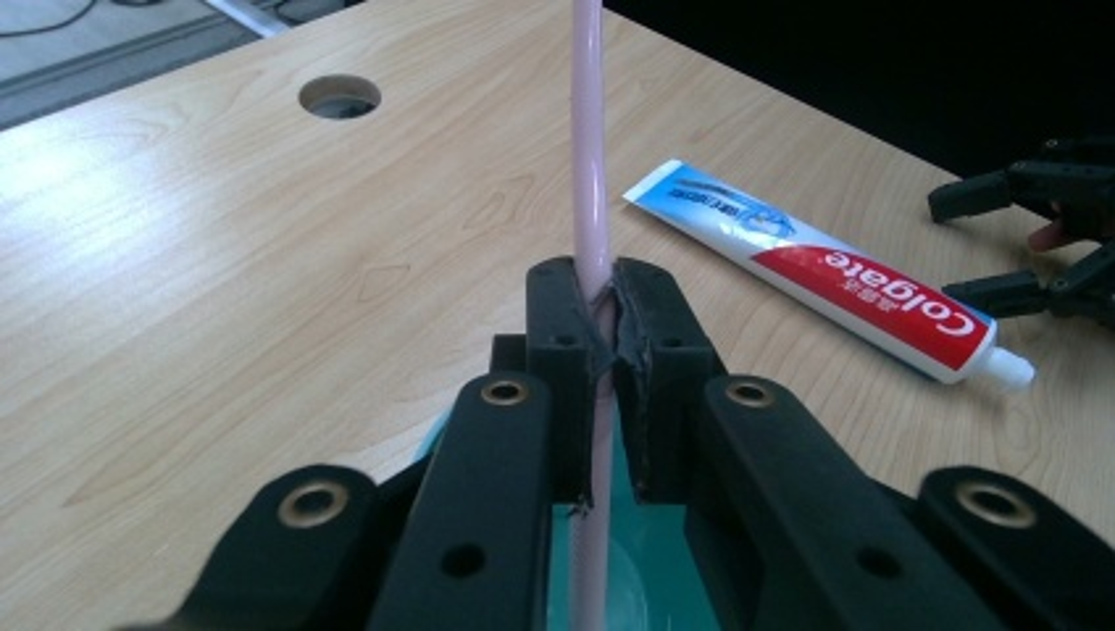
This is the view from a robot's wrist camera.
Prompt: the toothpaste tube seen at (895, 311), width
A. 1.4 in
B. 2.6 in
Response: A

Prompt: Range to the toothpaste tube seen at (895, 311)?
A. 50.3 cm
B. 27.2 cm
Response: B

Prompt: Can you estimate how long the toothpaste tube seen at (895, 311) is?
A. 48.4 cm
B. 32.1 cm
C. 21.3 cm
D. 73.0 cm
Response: C

